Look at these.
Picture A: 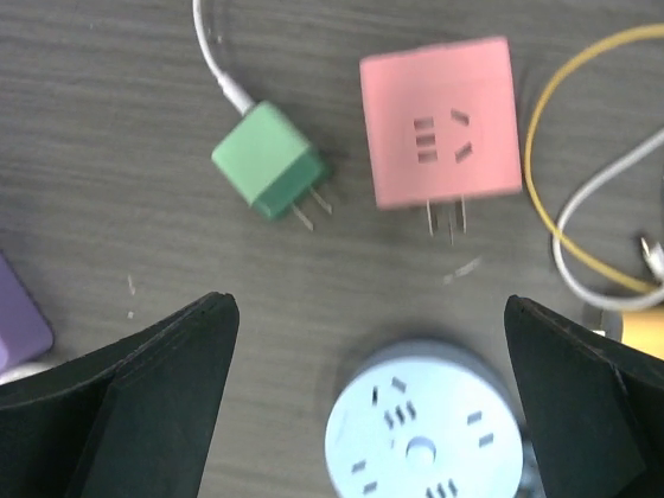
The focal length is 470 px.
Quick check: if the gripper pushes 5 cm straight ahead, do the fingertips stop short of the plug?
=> yes
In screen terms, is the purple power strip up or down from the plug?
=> down
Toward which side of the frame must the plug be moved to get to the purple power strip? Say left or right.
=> left
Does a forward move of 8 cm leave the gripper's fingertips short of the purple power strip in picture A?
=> no
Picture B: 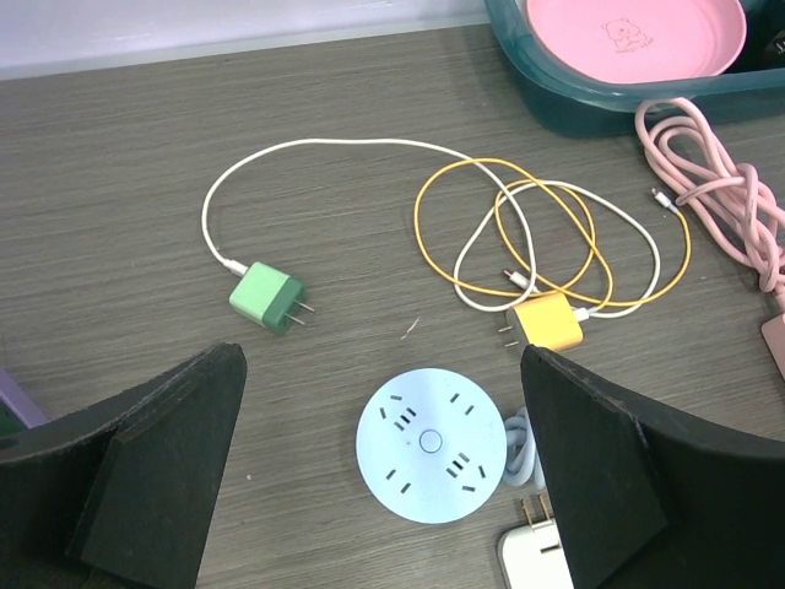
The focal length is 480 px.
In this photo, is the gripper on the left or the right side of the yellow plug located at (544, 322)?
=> left
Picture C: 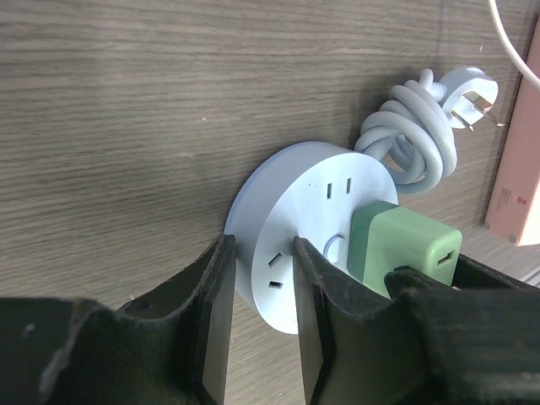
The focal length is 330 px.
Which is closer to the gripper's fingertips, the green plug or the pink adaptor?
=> the green plug
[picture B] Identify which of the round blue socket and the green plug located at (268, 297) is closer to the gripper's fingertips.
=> the round blue socket
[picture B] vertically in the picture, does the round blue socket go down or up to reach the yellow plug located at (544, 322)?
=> up
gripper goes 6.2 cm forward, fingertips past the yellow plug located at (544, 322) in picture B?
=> no
